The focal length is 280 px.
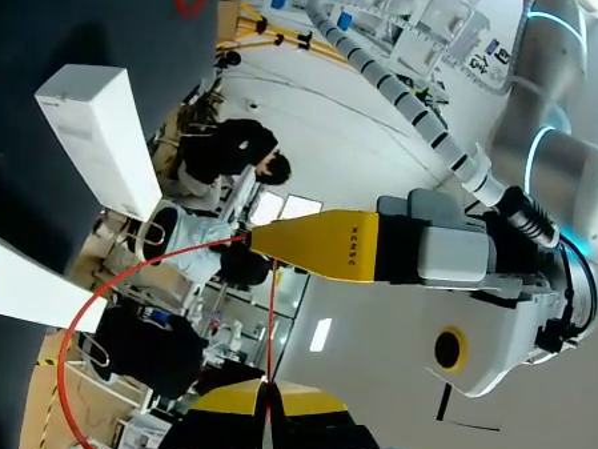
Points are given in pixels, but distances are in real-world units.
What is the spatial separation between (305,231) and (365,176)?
10.810 feet

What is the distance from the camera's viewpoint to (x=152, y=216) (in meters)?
1.305

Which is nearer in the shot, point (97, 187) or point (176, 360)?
point (97, 187)

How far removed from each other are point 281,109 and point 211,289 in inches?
145.68

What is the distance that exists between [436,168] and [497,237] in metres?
3.032

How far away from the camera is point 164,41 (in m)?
0.402

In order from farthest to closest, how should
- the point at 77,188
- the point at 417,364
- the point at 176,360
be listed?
the point at 417,364 > the point at 176,360 > the point at 77,188

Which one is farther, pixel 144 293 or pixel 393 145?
pixel 393 145

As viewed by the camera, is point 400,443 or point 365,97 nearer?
point 400,443

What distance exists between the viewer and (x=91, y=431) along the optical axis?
182.6cm

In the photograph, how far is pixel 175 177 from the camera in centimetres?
243.2

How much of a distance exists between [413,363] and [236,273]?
5.805ft

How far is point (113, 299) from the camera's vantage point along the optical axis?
6.526 ft

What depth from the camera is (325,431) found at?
0.058 metres

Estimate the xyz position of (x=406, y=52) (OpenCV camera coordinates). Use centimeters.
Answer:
(69.5, -109.1, 143.3)

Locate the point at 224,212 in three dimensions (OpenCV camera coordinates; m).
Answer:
(-0.550, -0.095, 2.038)

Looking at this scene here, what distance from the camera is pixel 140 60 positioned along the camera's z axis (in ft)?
1.206

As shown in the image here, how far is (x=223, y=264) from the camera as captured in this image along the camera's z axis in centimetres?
138.9

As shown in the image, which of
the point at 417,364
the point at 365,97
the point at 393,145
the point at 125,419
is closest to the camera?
the point at 417,364

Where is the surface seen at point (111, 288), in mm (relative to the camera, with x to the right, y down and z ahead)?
(-1548, 493, 1905)

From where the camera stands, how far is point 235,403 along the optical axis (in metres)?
0.074

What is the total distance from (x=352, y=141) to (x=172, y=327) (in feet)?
7.911

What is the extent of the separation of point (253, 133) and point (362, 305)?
9.520 ft
